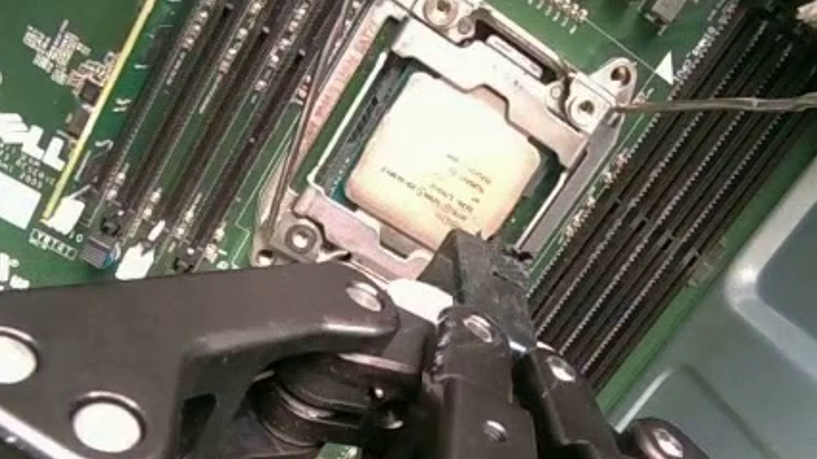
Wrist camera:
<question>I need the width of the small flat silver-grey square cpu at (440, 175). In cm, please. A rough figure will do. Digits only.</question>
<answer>4</answer>
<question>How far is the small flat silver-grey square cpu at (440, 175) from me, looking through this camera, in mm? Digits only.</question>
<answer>203</answer>
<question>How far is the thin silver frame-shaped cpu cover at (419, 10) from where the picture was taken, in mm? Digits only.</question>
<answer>189</answer>
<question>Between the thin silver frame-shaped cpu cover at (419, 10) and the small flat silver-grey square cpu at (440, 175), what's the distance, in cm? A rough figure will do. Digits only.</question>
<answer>4</answer>
